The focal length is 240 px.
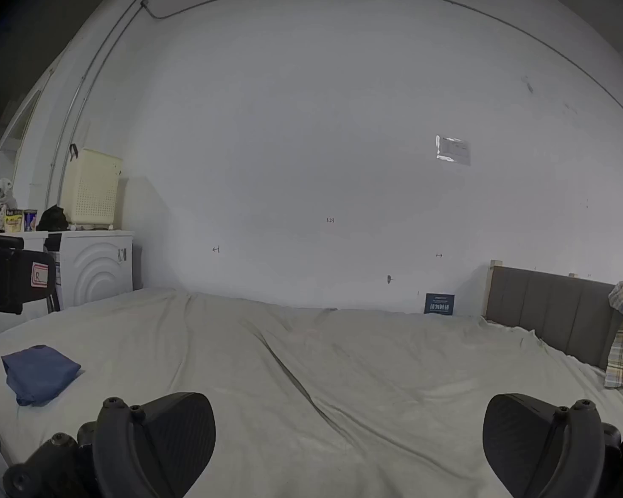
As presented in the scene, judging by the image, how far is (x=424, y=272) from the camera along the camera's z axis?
120.0 cm

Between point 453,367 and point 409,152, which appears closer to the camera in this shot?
point 453,367

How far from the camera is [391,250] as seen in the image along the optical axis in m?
1.225

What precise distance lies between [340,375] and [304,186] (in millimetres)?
1003

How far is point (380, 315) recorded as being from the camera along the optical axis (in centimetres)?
107.1

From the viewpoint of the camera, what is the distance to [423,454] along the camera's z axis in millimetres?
258

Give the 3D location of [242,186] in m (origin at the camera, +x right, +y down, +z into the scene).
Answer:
(-0.397, -0.362, 1.332)

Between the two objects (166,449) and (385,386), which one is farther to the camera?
(385,386)

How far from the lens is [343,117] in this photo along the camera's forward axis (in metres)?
1.262

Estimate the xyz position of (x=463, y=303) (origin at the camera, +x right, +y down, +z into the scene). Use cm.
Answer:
(86.4, 29.5, 116.4)

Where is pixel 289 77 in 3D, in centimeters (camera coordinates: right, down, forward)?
(-17.5, -108.8, 130.4)

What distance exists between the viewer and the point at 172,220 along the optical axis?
1395 millimetres

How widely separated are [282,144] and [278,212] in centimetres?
39.8

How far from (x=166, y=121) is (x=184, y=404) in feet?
6.407

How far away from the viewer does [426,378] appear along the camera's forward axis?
19.48 inches

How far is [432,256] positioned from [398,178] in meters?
0.465

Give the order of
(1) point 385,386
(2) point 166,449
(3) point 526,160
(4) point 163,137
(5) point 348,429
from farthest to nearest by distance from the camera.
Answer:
(4) point 163,137, (3) point 526,160, (1) point 385,386, (5) point 348,429, (2) point 166,449

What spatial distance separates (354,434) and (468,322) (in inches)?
35.46

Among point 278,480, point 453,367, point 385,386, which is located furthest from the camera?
point 453,367

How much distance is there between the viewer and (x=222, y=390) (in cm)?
43.3

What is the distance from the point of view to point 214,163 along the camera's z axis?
4.454 ft

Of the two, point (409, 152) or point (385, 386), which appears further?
point (409, 152)

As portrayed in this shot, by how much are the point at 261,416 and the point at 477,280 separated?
1.322 meters
